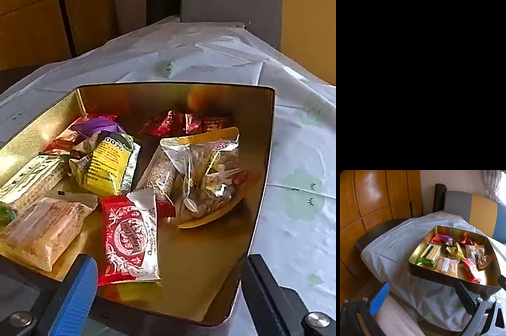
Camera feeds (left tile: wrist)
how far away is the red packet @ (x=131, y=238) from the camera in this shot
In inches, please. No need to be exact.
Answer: Close to 9 inches.
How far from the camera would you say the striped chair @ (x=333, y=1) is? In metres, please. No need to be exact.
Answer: Estimated at 0.72 metres.
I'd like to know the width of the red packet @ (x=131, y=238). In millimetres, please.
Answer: Maybe 40 millimetres.
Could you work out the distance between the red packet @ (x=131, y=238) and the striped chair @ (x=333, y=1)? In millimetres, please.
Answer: Close to 952 millimetres.
